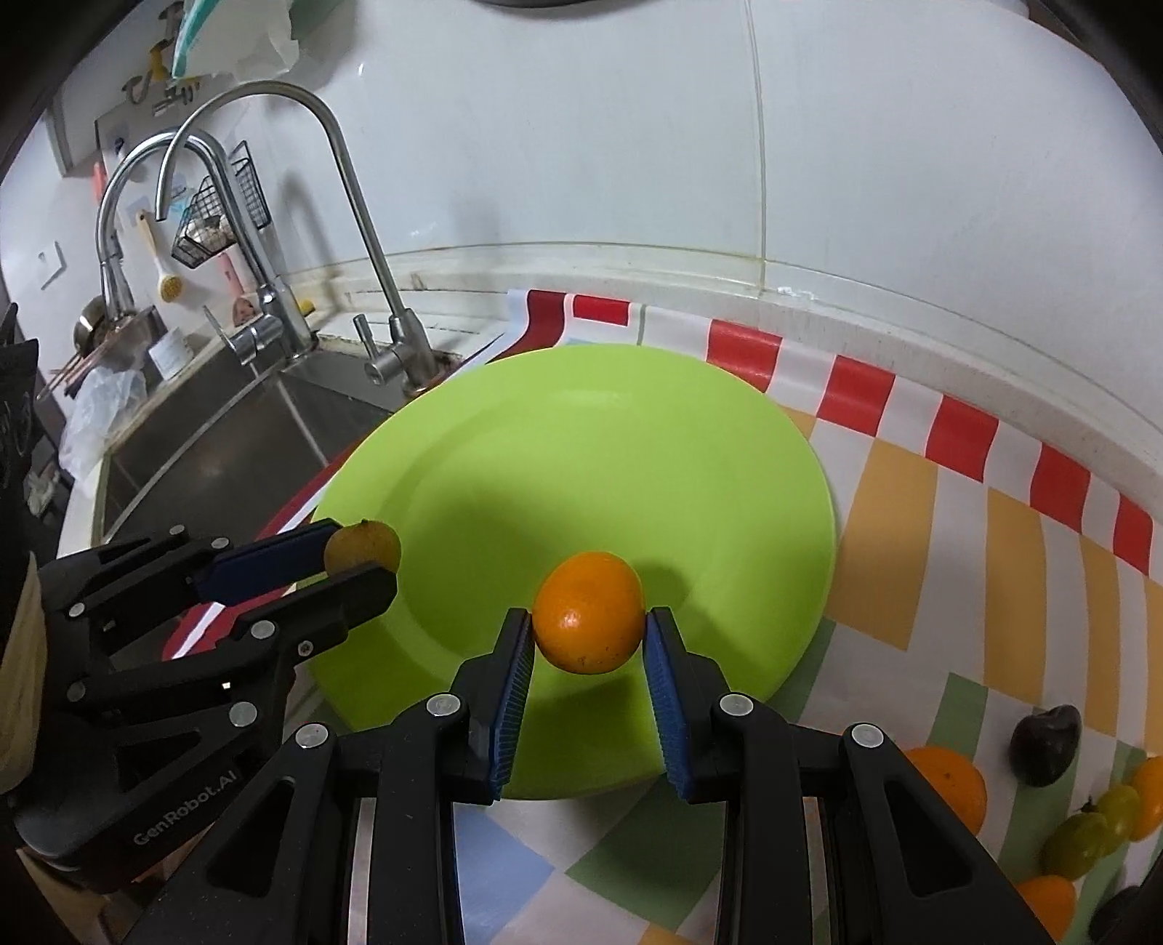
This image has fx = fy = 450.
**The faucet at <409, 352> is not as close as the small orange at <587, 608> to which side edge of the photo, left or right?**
Right

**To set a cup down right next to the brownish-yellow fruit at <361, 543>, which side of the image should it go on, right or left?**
Left

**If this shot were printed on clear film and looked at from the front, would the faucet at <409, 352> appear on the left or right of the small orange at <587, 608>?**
Left

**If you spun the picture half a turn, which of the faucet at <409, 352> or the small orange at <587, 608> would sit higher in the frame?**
The small orange

